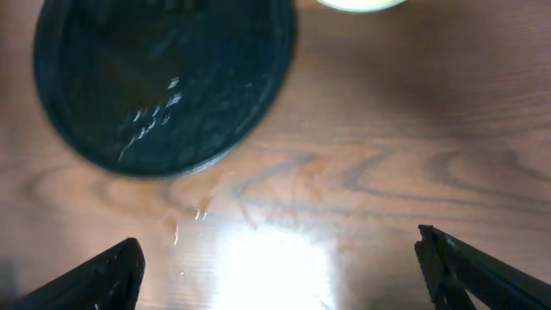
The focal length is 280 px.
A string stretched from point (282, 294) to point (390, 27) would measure thirty-four centimetres.
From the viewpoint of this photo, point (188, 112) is thirty-six centimetres away.
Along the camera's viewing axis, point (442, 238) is eight centimetres out.
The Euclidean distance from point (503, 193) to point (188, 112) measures thirty-eight centimetres.
